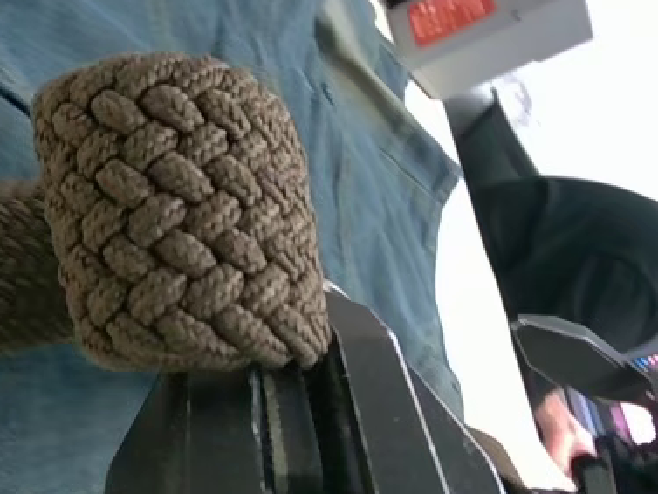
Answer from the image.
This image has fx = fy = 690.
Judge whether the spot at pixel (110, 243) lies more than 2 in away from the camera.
yep
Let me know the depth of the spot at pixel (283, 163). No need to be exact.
3 in
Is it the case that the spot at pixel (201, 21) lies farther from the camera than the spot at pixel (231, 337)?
yep
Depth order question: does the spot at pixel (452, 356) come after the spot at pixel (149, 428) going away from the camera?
yep
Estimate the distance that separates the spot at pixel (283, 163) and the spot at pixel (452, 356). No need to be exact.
18 in
